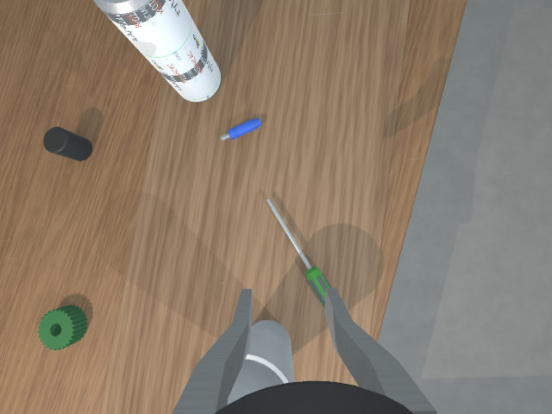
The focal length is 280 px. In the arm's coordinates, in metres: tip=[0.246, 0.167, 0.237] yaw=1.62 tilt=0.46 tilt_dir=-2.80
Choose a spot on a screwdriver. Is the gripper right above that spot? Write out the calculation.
Screwdriver: at (311, 272)
Going straight down, the gripper lands at: (298, 266)
Gap right in the picture ≈ 0.013 m
Gap up in the picture ≈ -0.004 m
Picture right, in the arm's axes = (cos(yaw), sin(yaw)) = (cos(1.62), sin(1.62)) = (-0.049, 0.999)
Picture up, in the arm's axes = (-sin(yaw), cos(yaw)) = (-0.999, -0.049)
Move = gap right * picture right + gap up * picture up = 0.013 * (-0.049, 0.999) + (-0.004) * (-0.999, -0.049) = (0.003, 0.013) m
New position = tip + move = (0.246, 0.167) + (0.003, 0.013) = (0.249, 0.180) m
Distance to move = sqrt(0.003^2 + 0.013^2) = 0.013 m
Lined up (within 0.02 m)? 0.013 < 0.02, so yes
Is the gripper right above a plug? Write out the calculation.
Plug: at (241, 129)
Going straight down, the gripper lands at: (298, 266)
Gap right in the picture ≈ -0.057 m
Gap up in the picture ≈ 0.144 m
Picture right, in the arm's axes = (cos(yaw), sin(yaw)) = (cos(1.62), sin(1.62)) = (-0.049, 0.999)
Picture up, in the arm's axes = (-sin(yaw), cos(yaw)) = (-0.999, -0.049)
Move = gap right * picture right + gap up * picture up = -0.057 * (-0.049, 0.999) + 0.144 * (-0.999, -0.049) = (-0.141, -0.064) m
New position = tip + move = (0.246, 0.167) + (-0.141, -0.064) = (0.105, 0.103) m
Distance to move = sqrt((-0.141)^2 + (-0.064)^2) = 0.155 m
Lined up (within 0.02 m)? 0.155 >= 0.02, so no
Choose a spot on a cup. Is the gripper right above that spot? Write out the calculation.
Cup: at (267, 353)
Going straight down, the gripper lands at: (298, 266)
Gap right in the picture ≈ -0.019 m
Gap up in the picture ≈ -0.048 m
Picture right, in the arm's axes = (cos(yaw), sin(yaw)) = (cos(1.62), sin(1.62)) = (-0.049, 0.999)
Picture up, in the arm's axes = (-sin(yaw), cos(yaw)) = (-0.999, -0.049)
Move = gap right * picture right + gap up * picture up = -0.019 * (-0.049, 0.999) + (-0.048) * (-0.999, -0.049) = (0.049, -0.017) m
New position = tip + move = (0.246, 0.167) + (0.049, -0.017) = (0.295, 0.150) m
Distance to move = sqrt(0.049^2 + (-0.017)^2) = 0.052 m
Lined up (within 0.02 m)? 0.052 >= 0.02, so no
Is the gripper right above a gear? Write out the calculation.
Gear: at (68, 330)
Going straight down, the gripper lands at: (298, 266)
Gap right in the picture ≈ -0.241 m
Gap up in the picture ≈ -0.065 m
Picture right, in the arm's axes = (cos(yaw), sin(yaw)) = (cos(1.62), sin(1.62)) = (-0.049, 0.999)
Picture up, in the arm's axes = (-sin(yaw), cos(yaw)) = (-0.999, -0.049)
Move = gap right * picture right + gap up * picture up = -0.241 * (-0.049, 0.999) + (-0.065) * (-0.999, -0.049) = (0.077, -0.238) m
New position = tip + move = (0.246, 0.167) + (0.077, -0.238) = (0.323, -0.071) m
Distance to move = sqrt(0.077^2 + (-0.238)^2) = 0.250 m
Lined up (within 0.02 m)? 0.250 >= 0.02, so no
